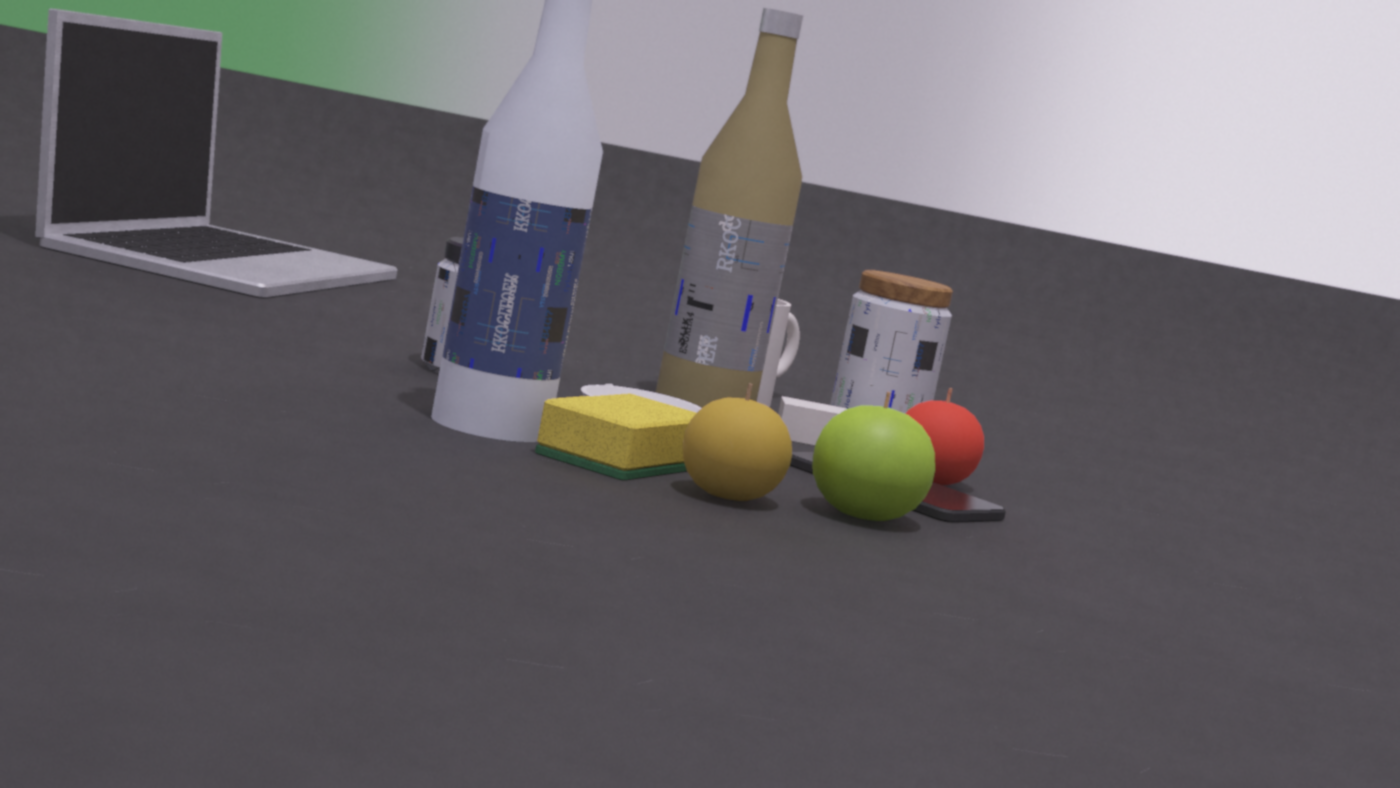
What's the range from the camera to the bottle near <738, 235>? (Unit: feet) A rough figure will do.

5 feet

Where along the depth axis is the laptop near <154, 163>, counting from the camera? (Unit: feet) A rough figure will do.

6 feet

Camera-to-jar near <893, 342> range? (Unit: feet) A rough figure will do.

5 feet

